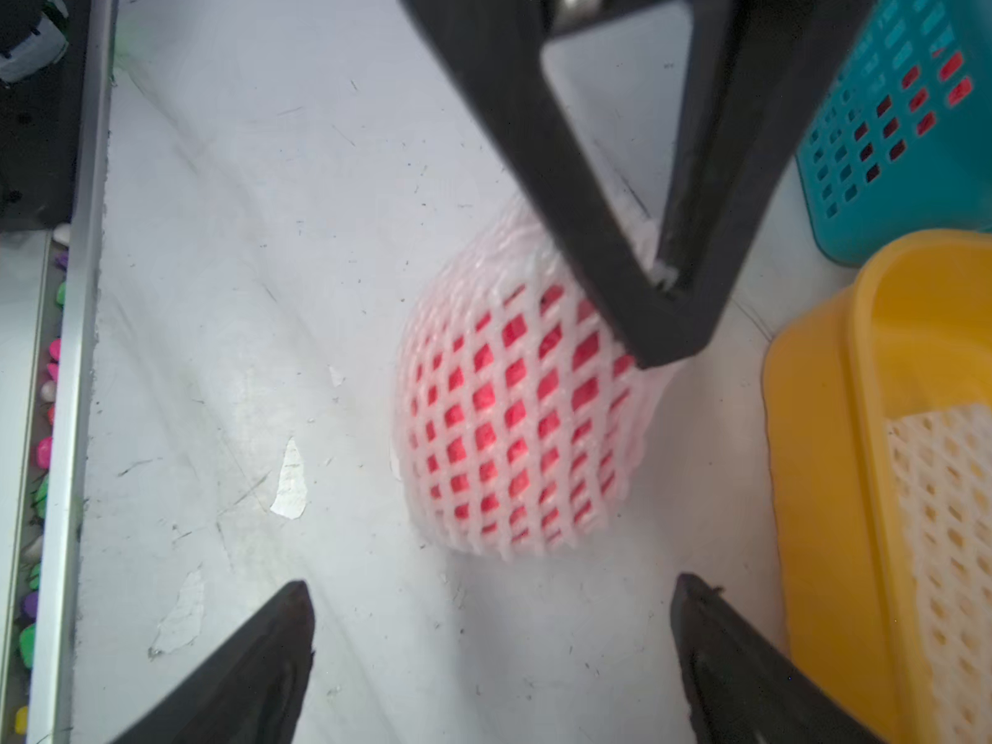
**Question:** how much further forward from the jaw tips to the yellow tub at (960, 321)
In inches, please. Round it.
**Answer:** approximately 5 in

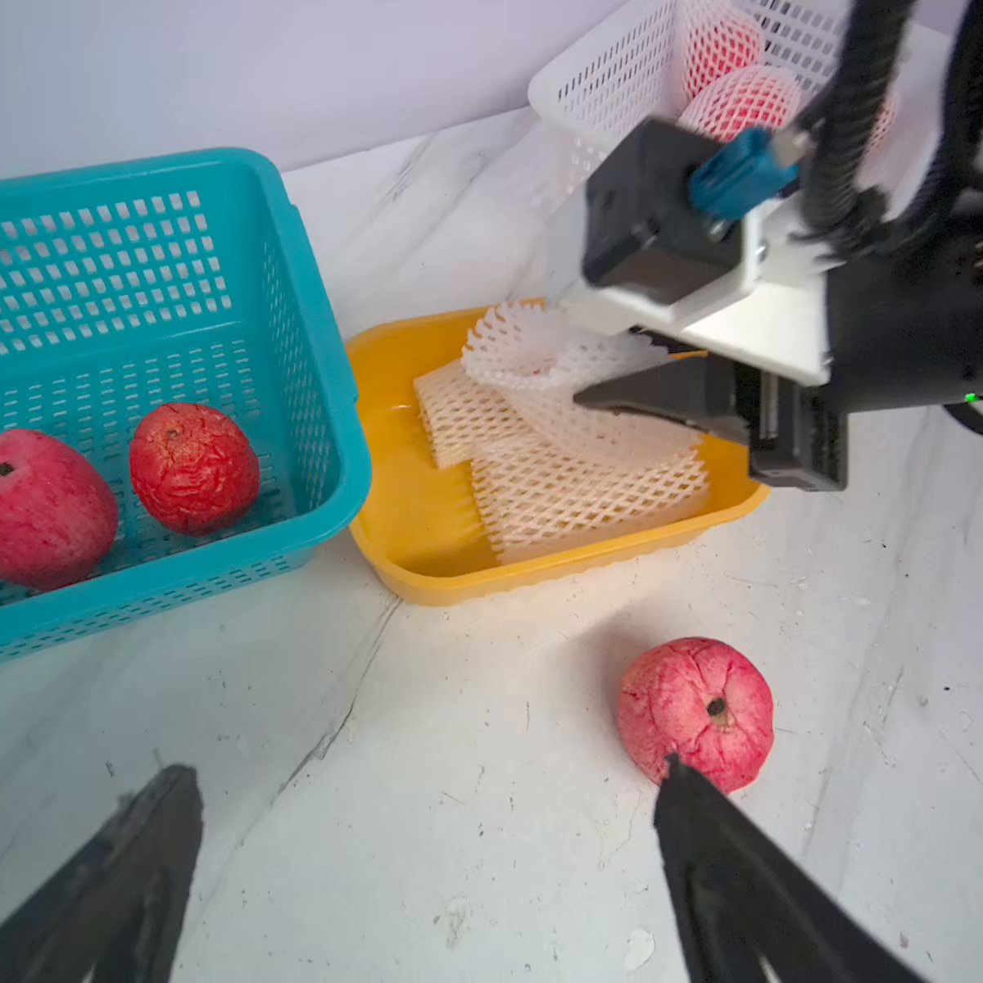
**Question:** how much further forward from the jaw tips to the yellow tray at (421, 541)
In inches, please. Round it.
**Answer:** approximately 9 in

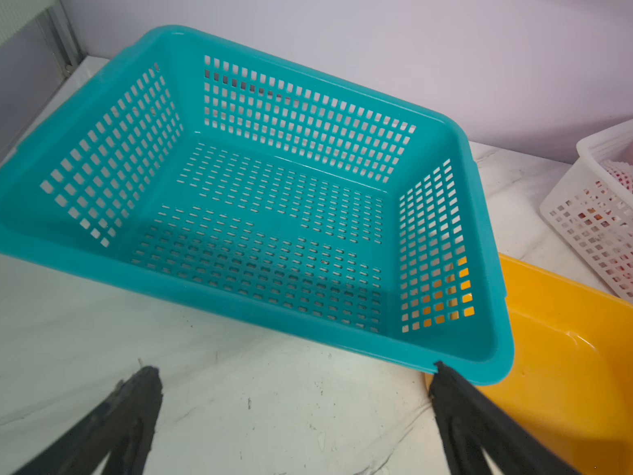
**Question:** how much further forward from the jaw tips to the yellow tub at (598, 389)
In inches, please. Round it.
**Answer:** approximately 5 in

